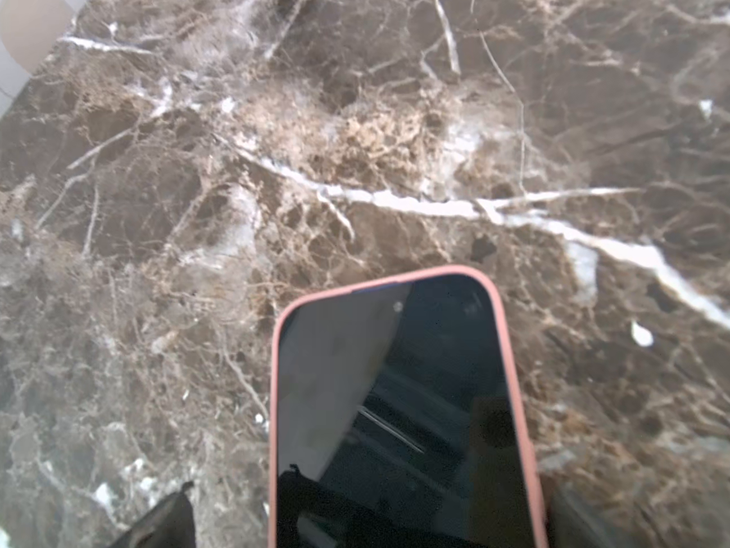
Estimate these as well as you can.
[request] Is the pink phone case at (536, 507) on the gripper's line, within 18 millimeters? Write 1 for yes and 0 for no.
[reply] 0
